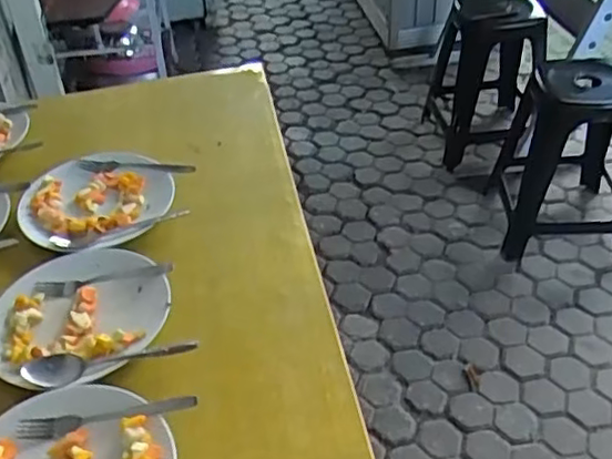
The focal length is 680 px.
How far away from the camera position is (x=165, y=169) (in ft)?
3.100

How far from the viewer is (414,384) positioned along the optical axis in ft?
5.397

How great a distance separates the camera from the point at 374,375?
1.664 m

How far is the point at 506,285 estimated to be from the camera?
6.196ft

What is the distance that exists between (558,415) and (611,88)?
2.629ft

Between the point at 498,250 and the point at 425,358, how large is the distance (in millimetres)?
480

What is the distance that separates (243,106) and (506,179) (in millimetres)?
1317

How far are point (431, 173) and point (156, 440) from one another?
183.8cm

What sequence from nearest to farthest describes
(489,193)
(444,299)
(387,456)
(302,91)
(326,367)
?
(326,367)
(387,456)
(444,299)
(489,193)
(302,91)

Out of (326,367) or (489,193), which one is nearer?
(326,367)

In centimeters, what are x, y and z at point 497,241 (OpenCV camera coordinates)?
(56.8, 3.6, 205.7)

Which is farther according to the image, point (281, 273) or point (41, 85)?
point (41, 85)

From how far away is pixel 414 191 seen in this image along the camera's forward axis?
2266 millimetres

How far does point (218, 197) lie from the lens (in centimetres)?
90.9

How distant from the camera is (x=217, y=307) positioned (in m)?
0.764

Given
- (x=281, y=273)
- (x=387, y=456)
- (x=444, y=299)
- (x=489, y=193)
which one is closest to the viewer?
(x=281, y=273)

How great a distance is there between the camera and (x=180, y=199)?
2.952 ft

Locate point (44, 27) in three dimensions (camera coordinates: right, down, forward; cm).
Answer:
(-58.8, -45.4, 152.9)

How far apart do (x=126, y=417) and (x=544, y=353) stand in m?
1.328

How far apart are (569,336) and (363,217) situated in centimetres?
70.6

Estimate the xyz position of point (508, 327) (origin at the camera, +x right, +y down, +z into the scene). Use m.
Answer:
(0.521, 0.254, 1.778)

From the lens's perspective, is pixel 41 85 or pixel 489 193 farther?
pixel 489 193

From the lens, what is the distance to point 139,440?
613 mm
